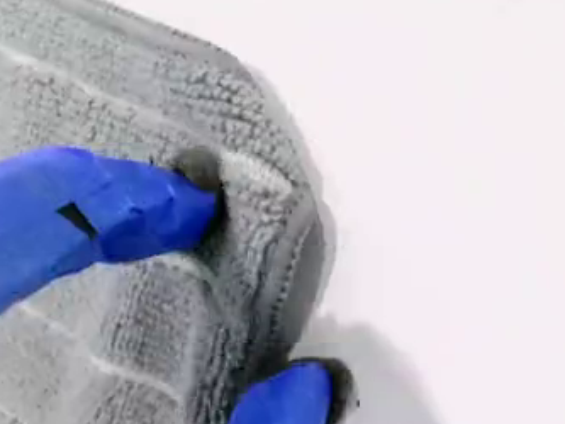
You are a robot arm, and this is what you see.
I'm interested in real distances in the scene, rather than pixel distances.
how far is it the spot at pixel (423, 148) to the spot at pixel (306, 155)
Use a full sentence. As the crow flies, the spot at pixel (423, 148) to the spot at pixel (306, 155) is 24 millimetres.
please estimate depth for the spot at pixel (506, 31)
Use a full sentence. Looking through the camera, the spot at pixel (506, 31) is about 129 millimetres away.
What's the camera's distance to the spot at pixel (411, 272)? Use a full sentence. The camera is separated from the spot at pixel (411, 272) by 135 millimetres.
which one closer to camera, the spot at pixel (528, 2) or the spot at pixel (306, 155)? Use a full sentence. Of the spot at pixel (528, 2) and the spot at pixel (306, 155), the one in front from the camera's view is the spot at pixel (528, 2).
Report the depth value at the spot at pixel (555, 367). Use a full sentence. The spot at pixel (555, 367) has a depth from the camera of 120 millimetres.
Camera-to-spot at pixel (523, 107) range? Use a full sentence. From the lens, the spot at pixel (523, 107) is about 126 millimetres away.
Is the spot at pixel (423, 148) more distant from the camera than 220 millimetres? Yes or no? No.
